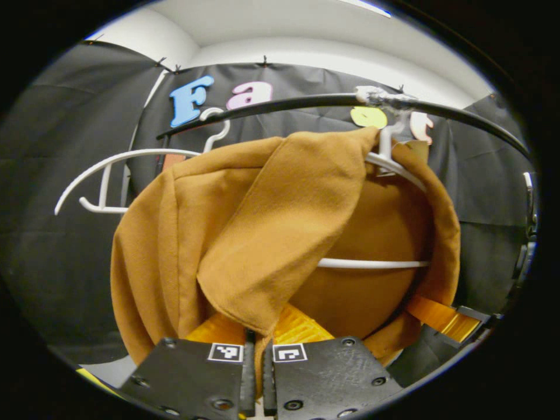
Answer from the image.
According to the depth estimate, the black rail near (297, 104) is 163 millimeters from the camera.
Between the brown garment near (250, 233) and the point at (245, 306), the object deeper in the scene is the brown garment near (250, 233).
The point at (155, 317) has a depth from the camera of 90 millimeters.
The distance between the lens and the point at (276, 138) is 105 millimeters.
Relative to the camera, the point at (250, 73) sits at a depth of 645 millimeters.
